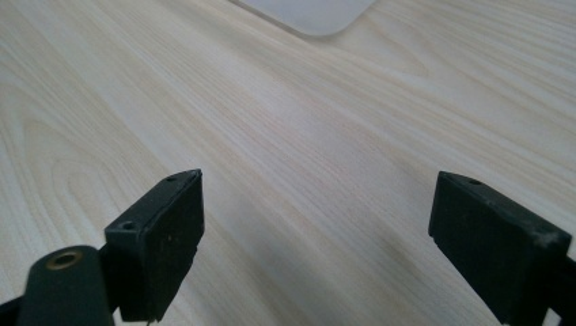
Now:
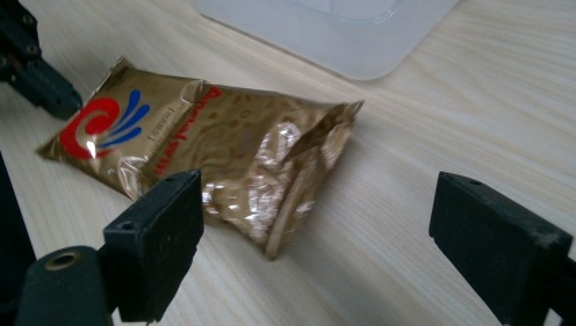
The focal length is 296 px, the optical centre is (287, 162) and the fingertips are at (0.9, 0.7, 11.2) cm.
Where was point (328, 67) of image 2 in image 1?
[278, 19]
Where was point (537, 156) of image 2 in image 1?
[482, 121]
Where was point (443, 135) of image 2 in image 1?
[394, 96]
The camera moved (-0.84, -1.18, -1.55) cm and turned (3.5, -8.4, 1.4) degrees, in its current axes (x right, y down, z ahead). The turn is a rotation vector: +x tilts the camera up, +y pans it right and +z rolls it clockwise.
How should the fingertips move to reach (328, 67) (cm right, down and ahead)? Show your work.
Same point in image 1: (278, 19)
Lens distortion: small
Corrected for the turn = (278, 19) rotated by (-3.5, 8.4, -1.4) degrees = (318, 40)
Shift in y = 40 − 67 = -27 px
Pixels from centre = 40 − 162 = -122 px
Depth = (focal length × move down − pixels from centre × move ahead) / shift = (296 × (-1.18) − (-122) × (-1.55)) / (-27) = (-349.28 − 189.1) / (-27) = -538.38 / (-27) = 19.9 cm
Right of the camera = (x − centre x) × depth / focal length = (328 − 287) × 19.9 / 296 = 2.8 cm
Down from the camera = (y − centre y) × depth / focal length = (67 − 162) × 19.9 / 296 = -6.4 cm
From the fingertips = (right, down, depth) − fingertips = (2.8, -6.4, 19.9) − (0.9, 0.7, 11.2) = (1.9, -7.1, 8.7) cm
Between the fingers? no
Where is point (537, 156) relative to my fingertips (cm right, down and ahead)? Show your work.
Same point in image 1: (482, 121)
Lens distortion: small
Corrected for the turn = (482, 121) rotated by (-3.5, 8.4, -1.4) degrees = (549, 130)
Shift in y = 130 − 156 = -26 px
Pixels from centre = 130 − 162 = -32 px
Depth = (focal length × move down − pixels from centre × move ahead) / shift = (296 × (-1.18) − (-32) × (-1.55)) / (-26) = (-349.28 − 49.6) / (-26) = -398.88 / (-26) = 15.3 cm
Right of the camera = (x − centre x) × depth / focal length = (537 − 287) × 15.3 / 296 = 12.9 cm
Down from the camera = (y − centre y) × depth / focal length = (156 − 162) × 15.3 / 296 = -0.3 cm
From the fingertips = (right, down, depth) − fingertips = (12.9, -0.3, 15.3) − (0.9, 0.7, 11.2) = (12.0, -1.0, 4.1) cm
Between the fingers? no
